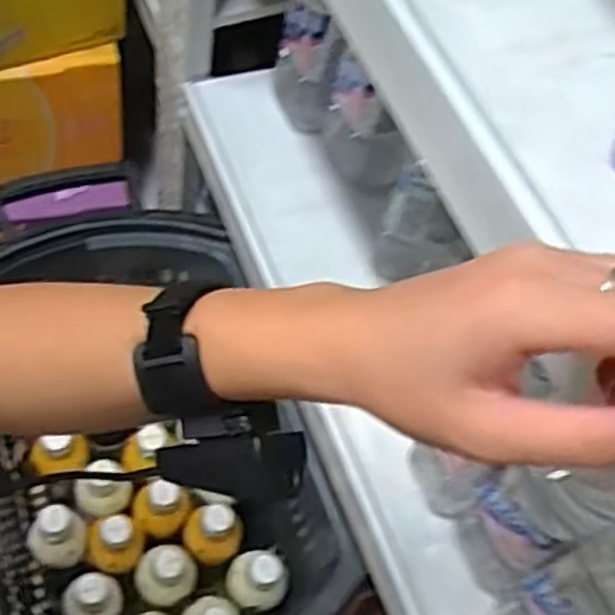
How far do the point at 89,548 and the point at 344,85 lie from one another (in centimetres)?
57.2

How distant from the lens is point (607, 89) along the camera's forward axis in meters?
0.444

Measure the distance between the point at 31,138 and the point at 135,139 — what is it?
30.5cm

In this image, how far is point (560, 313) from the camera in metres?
0.271

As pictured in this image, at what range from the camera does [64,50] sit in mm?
1009

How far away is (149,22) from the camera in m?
1.005

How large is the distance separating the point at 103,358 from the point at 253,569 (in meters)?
0.574

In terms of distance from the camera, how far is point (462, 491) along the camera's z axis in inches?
26.00

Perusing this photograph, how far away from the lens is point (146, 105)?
4.351 ft

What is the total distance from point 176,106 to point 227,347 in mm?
671

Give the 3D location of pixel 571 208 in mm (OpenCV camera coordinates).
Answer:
(125, -48, 420)

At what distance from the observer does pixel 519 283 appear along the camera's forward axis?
27.9 cm

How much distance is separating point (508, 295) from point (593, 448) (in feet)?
0.183

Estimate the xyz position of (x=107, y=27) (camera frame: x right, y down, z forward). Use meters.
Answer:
(-0.247, -0.347, 1.017)

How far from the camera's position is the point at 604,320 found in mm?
267

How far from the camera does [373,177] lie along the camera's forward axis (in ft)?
2.798

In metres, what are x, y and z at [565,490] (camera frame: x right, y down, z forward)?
(0.164, 0.117, 0.563)

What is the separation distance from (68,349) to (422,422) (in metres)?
0.171
